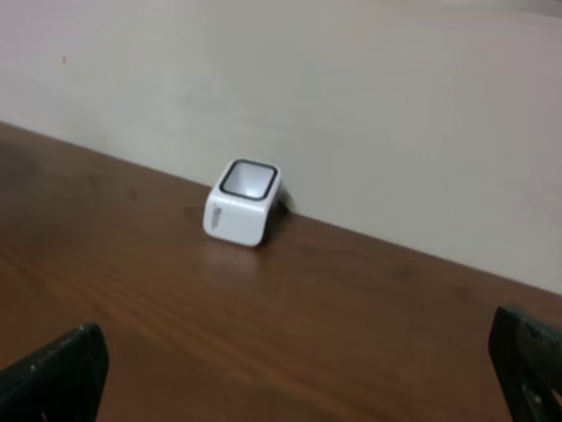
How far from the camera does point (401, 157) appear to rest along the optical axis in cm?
56.8

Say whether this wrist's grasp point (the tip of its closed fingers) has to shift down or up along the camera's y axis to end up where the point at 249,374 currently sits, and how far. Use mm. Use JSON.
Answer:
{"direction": "down", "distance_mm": 115}

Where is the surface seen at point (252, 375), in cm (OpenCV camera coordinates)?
(-2.6, 15.0, 34.8)

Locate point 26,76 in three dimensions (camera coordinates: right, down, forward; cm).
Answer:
(-52.1, -27.5, 78.2)

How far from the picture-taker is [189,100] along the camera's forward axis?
663mm

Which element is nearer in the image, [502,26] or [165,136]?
[502,26]

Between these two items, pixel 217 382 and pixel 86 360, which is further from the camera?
pixel 217 382

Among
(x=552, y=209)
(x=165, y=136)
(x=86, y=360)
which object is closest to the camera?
(x=86, y=360)

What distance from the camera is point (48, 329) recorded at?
14.13 inches

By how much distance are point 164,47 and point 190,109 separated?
11.0cm

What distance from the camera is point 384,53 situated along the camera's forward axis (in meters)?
0.528

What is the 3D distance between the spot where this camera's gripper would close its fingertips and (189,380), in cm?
27.6

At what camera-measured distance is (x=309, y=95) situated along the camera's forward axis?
58.6cm

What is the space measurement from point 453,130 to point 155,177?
0.511 meters

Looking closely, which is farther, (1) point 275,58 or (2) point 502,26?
(1) point 275,58

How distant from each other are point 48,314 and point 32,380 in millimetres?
364

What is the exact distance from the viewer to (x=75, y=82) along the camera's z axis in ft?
2.431

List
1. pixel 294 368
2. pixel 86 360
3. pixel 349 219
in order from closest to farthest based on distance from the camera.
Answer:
pixel 86 360 < pixel 294 368 < pixel 349 219

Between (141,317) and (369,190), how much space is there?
38.2 cm

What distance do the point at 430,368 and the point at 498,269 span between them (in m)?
0.269

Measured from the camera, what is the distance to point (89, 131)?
0.769 m

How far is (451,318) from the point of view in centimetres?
46.8

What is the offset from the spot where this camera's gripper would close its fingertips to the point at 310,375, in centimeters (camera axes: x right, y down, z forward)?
(2.7, 12.1, 26.2)

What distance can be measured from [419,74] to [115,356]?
0.502m

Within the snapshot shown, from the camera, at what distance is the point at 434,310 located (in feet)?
1.566

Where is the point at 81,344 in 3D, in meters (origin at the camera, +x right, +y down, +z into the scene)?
(-0.043, 0.029, 0.083)

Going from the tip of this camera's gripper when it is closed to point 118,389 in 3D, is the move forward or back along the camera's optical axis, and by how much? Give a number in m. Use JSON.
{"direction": "forward", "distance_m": 0.220}
